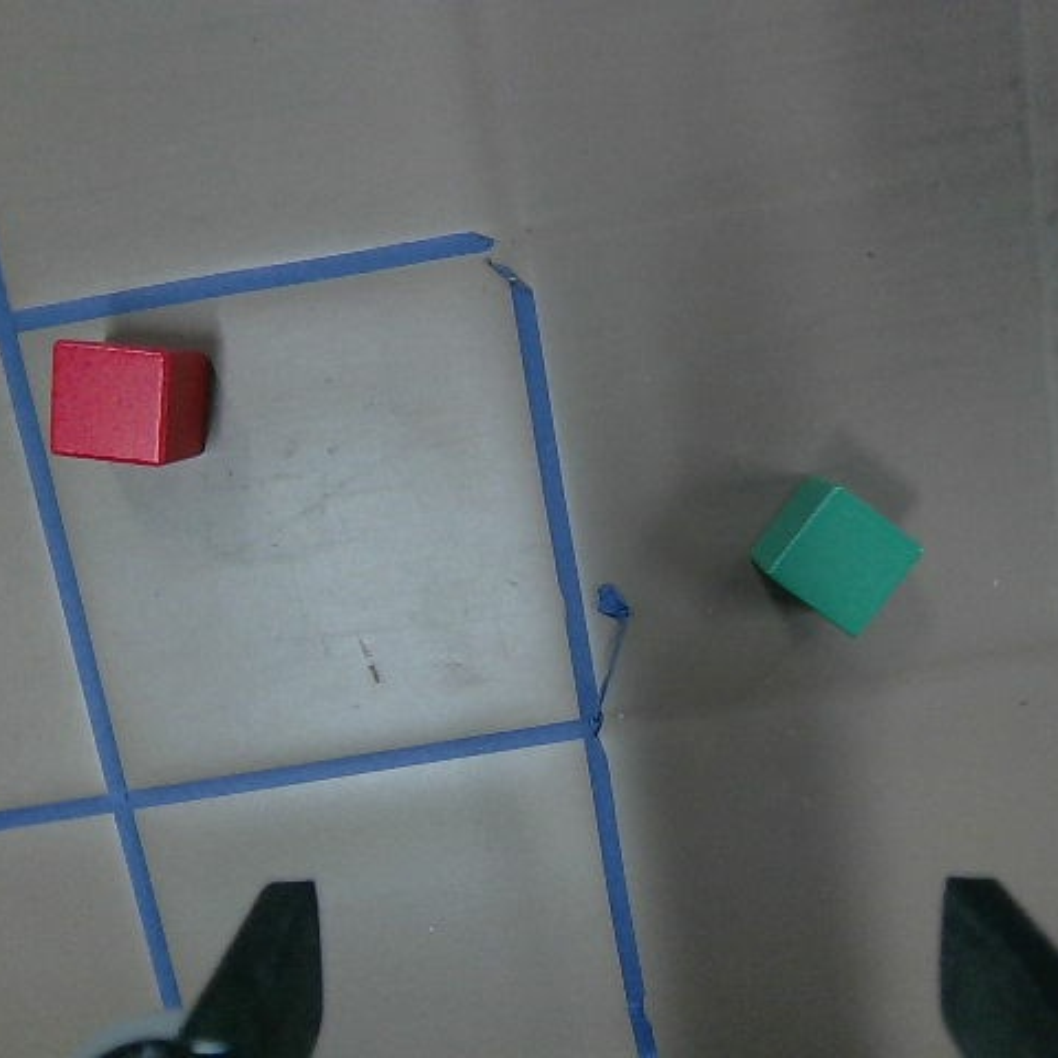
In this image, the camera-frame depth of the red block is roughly 43.1 centimetres.
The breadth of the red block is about 6.7 centimetres.
